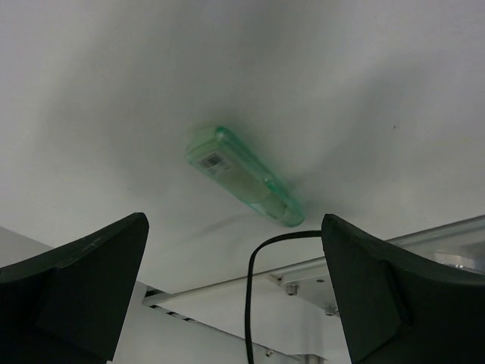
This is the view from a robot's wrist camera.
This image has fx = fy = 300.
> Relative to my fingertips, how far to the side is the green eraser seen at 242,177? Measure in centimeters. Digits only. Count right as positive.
+0.5
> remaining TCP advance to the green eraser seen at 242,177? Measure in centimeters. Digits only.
1.6
